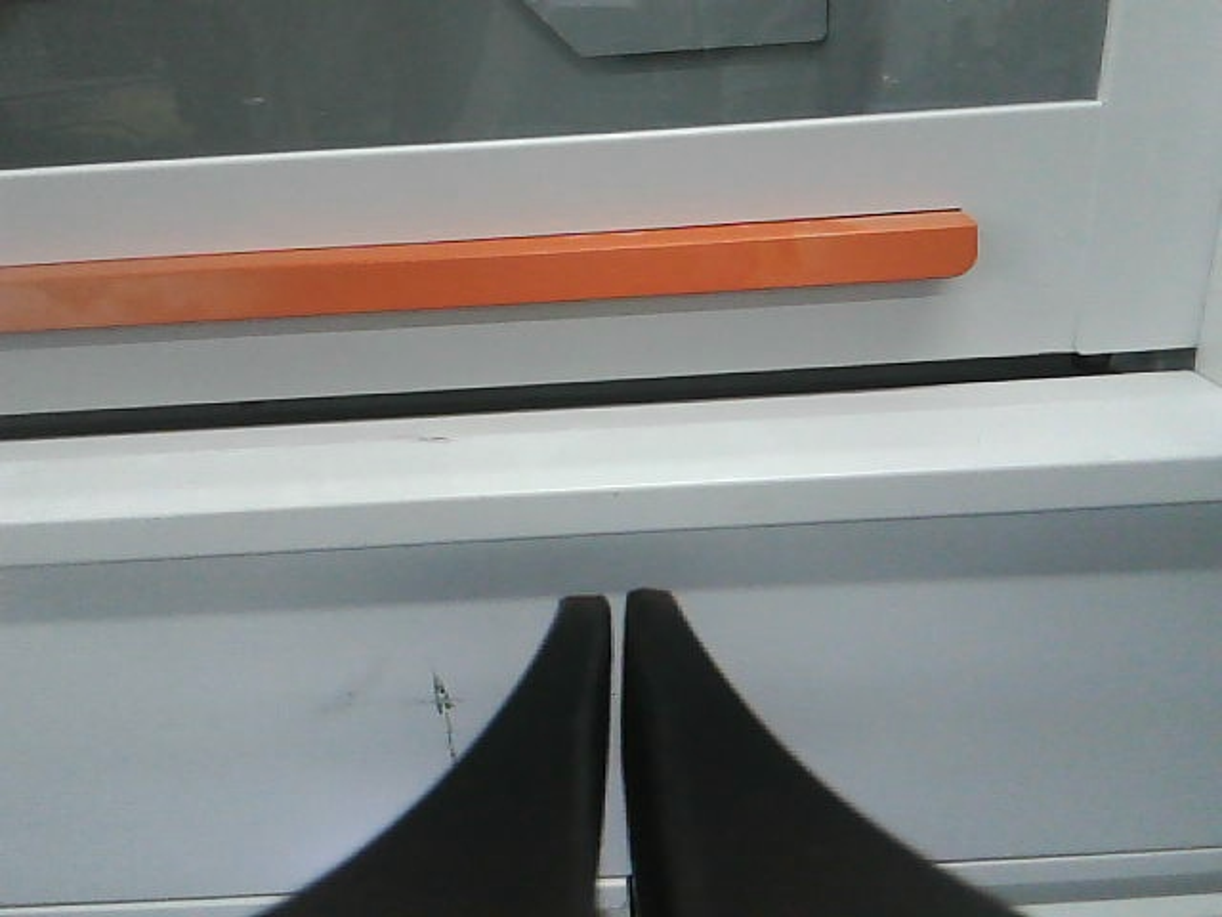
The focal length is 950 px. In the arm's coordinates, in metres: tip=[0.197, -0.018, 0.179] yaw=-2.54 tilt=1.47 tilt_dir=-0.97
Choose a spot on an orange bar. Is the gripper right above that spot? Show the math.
Orange bar: pixel (902, 247)
Spot straight below the gripper: below the image
Offset right in the image ≈ 0.115 m
Offset up in the image ≈ 0.269 m
Image right, in the arm's axes = (cos(yaw), sin(yaw)) = (cos(-2.54), sin(-2.54)) = (-0.824, -0.566)
Image up, in the arm's axes = (-sin(yaw), cos(yaw)) = (0.566, -0.824)
Move = offset right × image right + offset up × image up = 0.115 × (-0.824, -0.566) + 0.269 × (0.566, -0.824) = (0.057, -0.287) m
New position = tip + move = (0.197, -0.018) + (0.057, -0.287) = (0.254, -0.305) m
Distance to move = √(0.057² + (-0.287)²) = 0.293 m
Lined up (within 0.02 m)? 0.293 ≥ 0.02, so no
